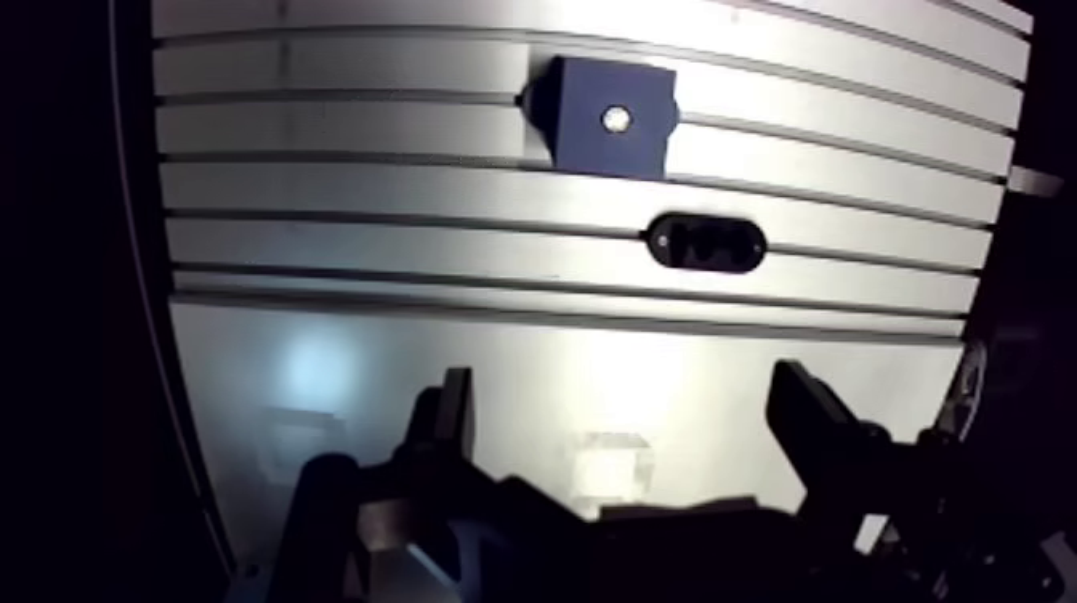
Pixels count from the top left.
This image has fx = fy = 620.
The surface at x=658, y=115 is 7.1 cm above the table.
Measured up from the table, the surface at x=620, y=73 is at 7.2 cm.
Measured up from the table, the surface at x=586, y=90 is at 7.2 cm.
